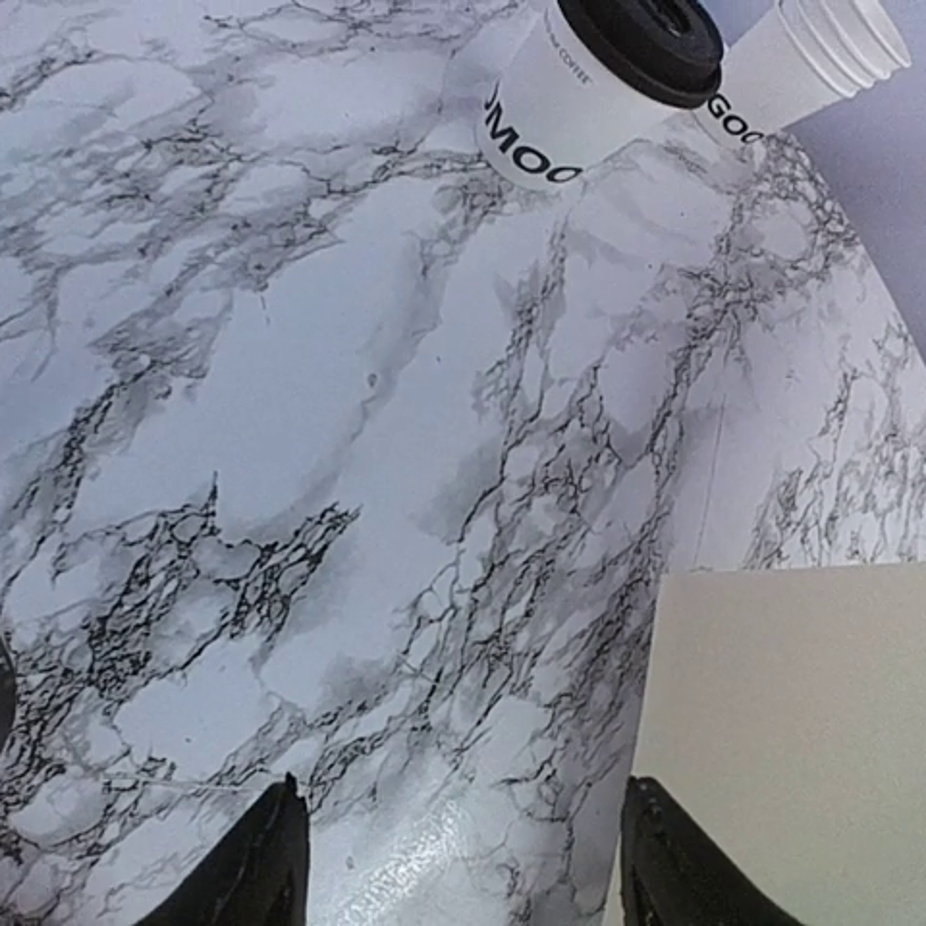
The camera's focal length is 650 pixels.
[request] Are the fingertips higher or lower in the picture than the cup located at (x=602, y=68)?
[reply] Lower
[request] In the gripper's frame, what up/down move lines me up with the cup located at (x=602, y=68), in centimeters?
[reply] 14.5 cm up
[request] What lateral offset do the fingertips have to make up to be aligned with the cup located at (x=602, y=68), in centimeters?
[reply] 5.8 cm right
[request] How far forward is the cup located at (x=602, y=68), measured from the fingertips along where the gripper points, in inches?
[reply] Around 8.5 in
